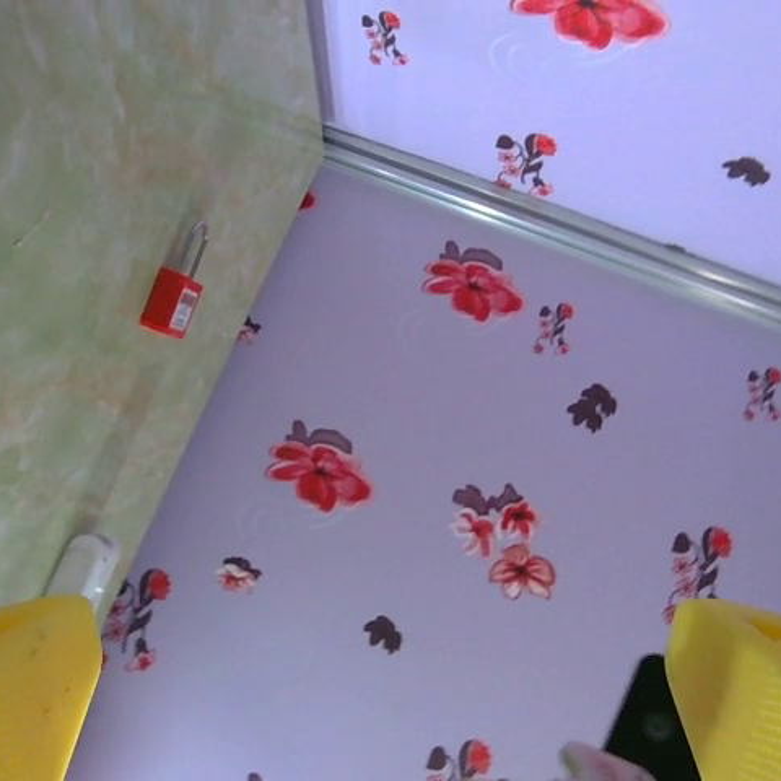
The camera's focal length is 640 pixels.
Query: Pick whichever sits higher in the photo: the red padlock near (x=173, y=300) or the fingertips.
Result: the red padlock near (x=173, y=300)
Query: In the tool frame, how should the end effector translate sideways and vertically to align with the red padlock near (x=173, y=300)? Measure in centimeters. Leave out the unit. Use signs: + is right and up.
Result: -15.3, -9.6
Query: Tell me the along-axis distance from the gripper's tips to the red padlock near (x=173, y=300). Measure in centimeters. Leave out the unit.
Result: 36.2
